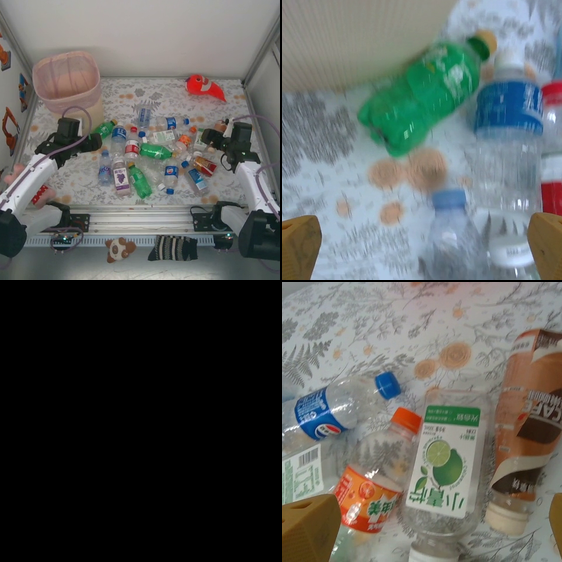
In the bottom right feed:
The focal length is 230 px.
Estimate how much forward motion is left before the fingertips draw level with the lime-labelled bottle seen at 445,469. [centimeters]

8.7

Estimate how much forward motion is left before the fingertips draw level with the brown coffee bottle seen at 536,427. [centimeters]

8.2

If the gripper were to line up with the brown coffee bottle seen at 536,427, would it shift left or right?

right

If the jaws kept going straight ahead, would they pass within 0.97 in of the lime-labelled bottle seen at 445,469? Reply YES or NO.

NO

